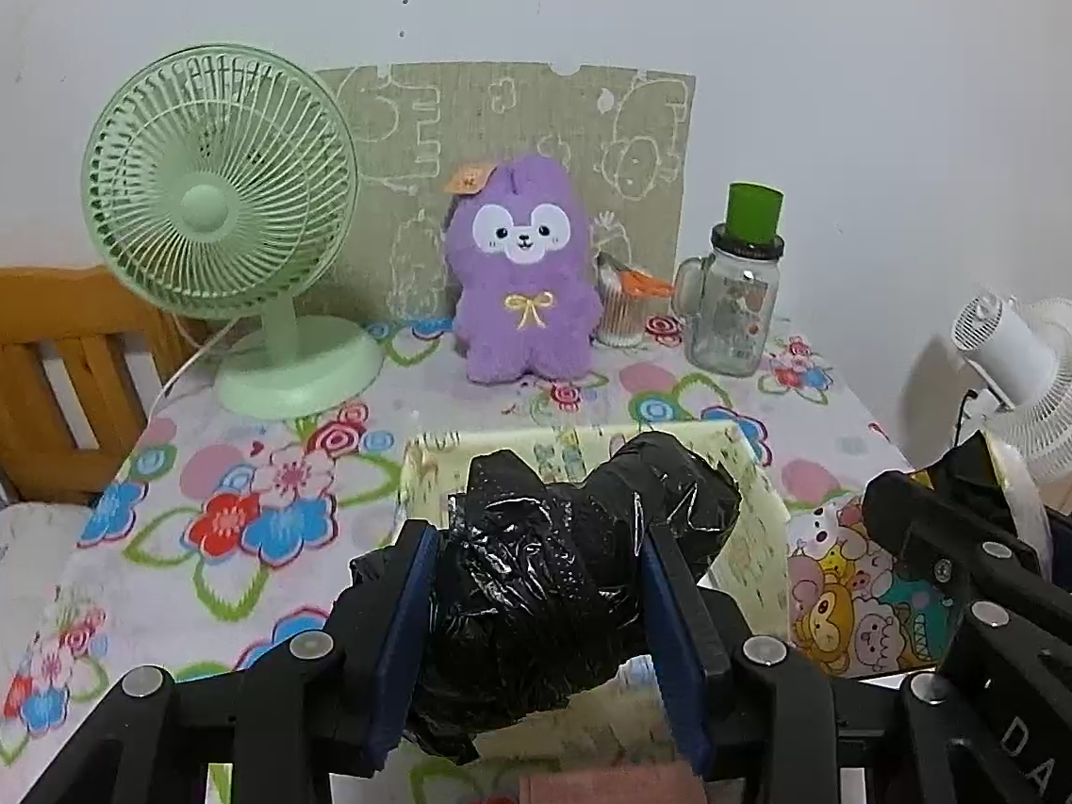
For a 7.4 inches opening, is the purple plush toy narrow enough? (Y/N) Y.
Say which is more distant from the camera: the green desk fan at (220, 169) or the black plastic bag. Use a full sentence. Out of the green desk fan at (220, 169) and the black plastic bag, the one further from the camera is the green desk fan.
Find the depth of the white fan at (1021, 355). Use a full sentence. The range from the camera to the white fan at (1021, 355) is 21.8 inches.
